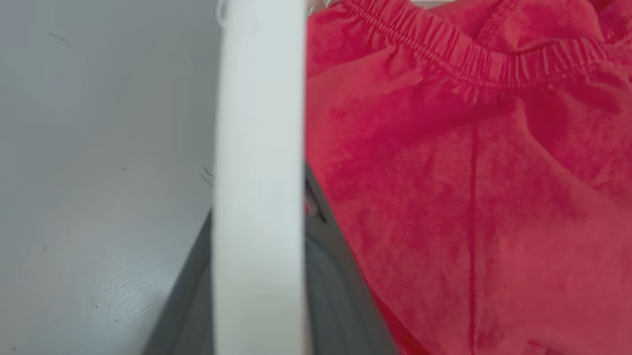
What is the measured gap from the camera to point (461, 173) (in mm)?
132

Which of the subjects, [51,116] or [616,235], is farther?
[51,116]

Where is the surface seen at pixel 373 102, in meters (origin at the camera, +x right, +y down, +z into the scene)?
(0.020, -0.026, 0.138)

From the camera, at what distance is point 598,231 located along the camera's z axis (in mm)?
120

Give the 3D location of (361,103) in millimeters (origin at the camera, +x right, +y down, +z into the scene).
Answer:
(15, -26, 136)

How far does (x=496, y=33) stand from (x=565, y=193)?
6.4cm

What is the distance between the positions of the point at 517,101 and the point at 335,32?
2.63 inches

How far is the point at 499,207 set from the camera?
0.126 meters

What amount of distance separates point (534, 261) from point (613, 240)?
0.88 inches

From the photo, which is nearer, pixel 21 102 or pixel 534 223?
pixel 534 223

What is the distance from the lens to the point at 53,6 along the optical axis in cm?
18.4

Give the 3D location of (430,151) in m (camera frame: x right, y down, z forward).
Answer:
(0.037, -0.009, 0.135)

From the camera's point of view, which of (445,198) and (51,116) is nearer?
(445,198)

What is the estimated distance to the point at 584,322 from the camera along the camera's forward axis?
0.124 metres

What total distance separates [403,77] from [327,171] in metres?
0.043

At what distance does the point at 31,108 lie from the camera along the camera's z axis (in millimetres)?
186

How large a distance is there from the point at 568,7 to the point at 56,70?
23.6 centimetres

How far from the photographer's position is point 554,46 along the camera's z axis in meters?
0.145

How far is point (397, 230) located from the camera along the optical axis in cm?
13.0

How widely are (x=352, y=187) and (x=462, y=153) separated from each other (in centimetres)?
3.7

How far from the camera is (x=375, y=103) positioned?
0.453 feet
